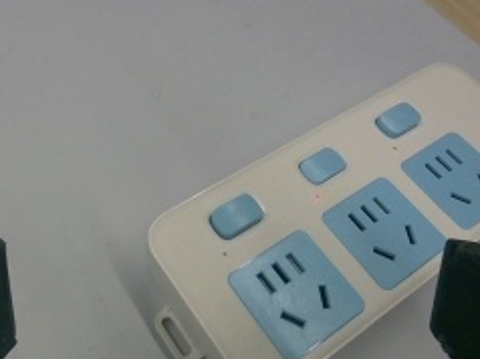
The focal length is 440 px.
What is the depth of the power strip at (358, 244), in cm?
15.6
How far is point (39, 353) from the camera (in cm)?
15.8
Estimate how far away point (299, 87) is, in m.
0.224
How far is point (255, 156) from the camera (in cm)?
20.3
